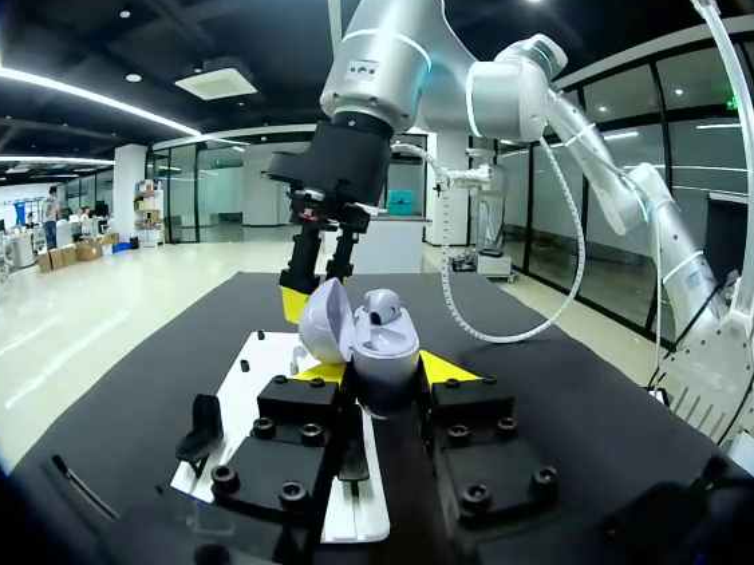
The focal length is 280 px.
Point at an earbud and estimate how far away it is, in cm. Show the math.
Pixel: (382, 304)
Endpoints: (364, 307), (401, 307)
Size in the image = 401 - 364 = 37 px
True size ~ 1.5 cm
Distance = focal length * true size / size in the image = 280 * 1.5 / 37 = 11.4 cm
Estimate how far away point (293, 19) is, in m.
1.97
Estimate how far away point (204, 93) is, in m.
2.82
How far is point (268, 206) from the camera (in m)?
4.88
